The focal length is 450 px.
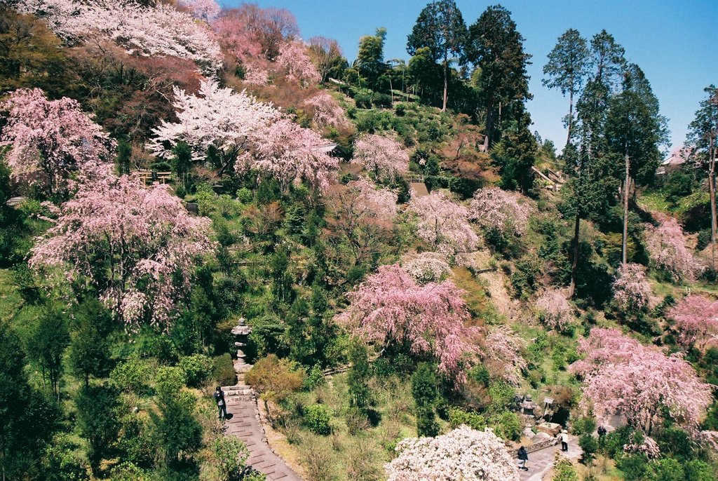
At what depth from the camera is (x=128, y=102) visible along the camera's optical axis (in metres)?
31.5

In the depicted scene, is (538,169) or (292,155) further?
(538,169)

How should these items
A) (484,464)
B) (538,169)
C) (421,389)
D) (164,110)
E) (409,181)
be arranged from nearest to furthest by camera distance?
(484,464)
(421,389)
(164,110)
(409,181)
(538,169)

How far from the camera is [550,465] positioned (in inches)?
797

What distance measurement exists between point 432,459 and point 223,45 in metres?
45.3

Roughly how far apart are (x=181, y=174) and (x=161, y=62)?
1026cm

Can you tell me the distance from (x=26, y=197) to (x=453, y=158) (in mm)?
32913

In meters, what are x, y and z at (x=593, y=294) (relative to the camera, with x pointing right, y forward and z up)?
(19.38, 37.06, -4.43)

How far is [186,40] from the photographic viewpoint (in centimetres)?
3900

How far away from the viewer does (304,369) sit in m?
20.3

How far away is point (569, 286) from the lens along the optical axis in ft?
120

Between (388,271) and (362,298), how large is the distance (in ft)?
7.95

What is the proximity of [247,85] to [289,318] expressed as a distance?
92.1 feet

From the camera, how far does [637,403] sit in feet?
72.3

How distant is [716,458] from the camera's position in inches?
847

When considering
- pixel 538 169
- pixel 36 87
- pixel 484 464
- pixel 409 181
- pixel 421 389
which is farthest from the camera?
pixel 538 169

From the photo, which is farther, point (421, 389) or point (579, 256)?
point (579, 256)

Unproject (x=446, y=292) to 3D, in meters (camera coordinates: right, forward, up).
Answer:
(4.71, 24.20, -2.78)

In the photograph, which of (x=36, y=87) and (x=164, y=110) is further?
(x=164, y=110)

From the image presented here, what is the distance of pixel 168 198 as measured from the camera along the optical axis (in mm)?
22031

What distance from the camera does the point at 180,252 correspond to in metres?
21.3

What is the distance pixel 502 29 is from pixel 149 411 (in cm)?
4789

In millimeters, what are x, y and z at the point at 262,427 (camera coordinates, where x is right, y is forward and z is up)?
(-3845, 17891, -7453)
